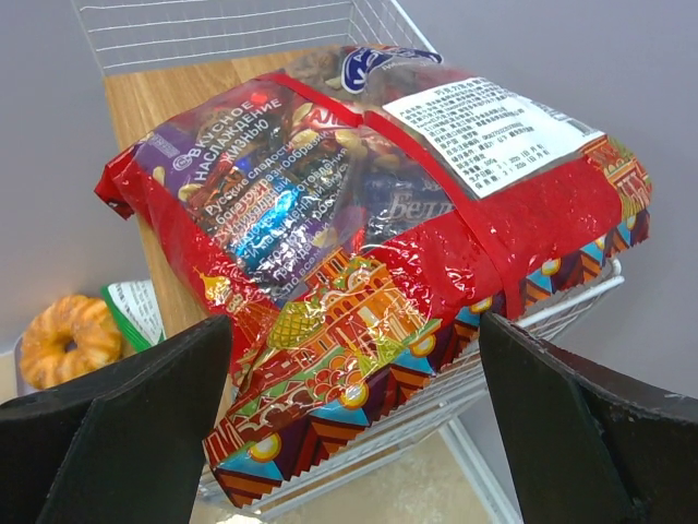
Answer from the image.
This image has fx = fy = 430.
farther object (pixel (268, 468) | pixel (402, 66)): pixel (402, 66)
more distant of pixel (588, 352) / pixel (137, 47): pixel (588, 352)
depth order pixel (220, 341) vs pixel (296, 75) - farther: pixel (296, 75)
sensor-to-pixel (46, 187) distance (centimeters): 45.5
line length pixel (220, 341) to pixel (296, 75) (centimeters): 16.2
